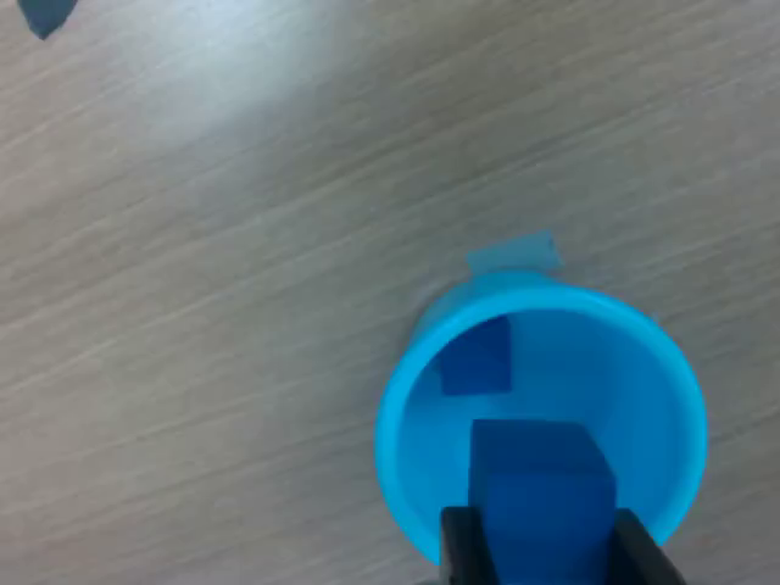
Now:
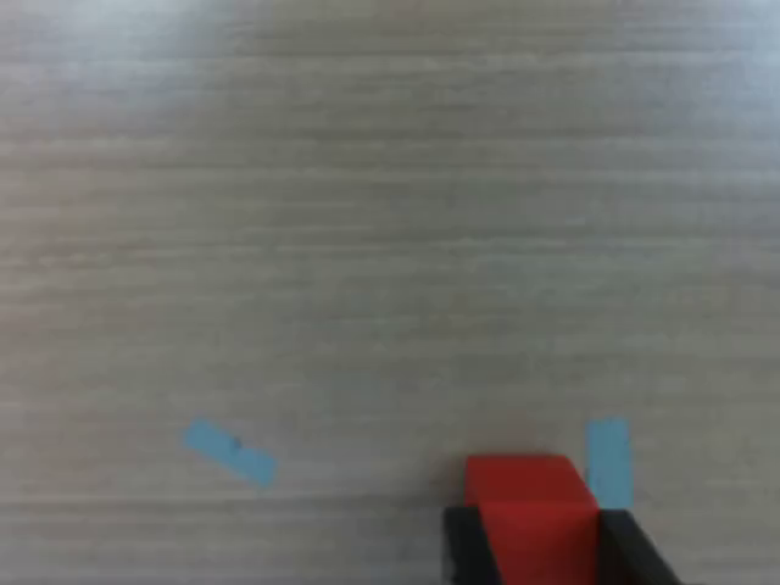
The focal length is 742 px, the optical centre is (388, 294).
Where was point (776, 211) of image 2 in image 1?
out of view
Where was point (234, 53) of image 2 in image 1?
out of view
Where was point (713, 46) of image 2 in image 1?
out of view
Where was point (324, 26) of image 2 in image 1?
out of view
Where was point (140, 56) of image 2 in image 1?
out of view
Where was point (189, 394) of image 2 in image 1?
out of view
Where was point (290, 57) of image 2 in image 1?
out of view
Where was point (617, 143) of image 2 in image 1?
out of view
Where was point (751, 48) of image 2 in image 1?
out of view
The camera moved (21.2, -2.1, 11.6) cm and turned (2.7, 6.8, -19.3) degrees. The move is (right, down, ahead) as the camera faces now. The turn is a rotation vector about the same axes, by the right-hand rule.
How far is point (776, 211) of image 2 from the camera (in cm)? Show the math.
In image 1: out of view, so can't triangulate
Estimated depth ≈ 17.5 cm
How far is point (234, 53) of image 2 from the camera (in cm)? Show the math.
In image 1: out of view, so can't triangulate
Estimated depth ≈ 16.5 cm
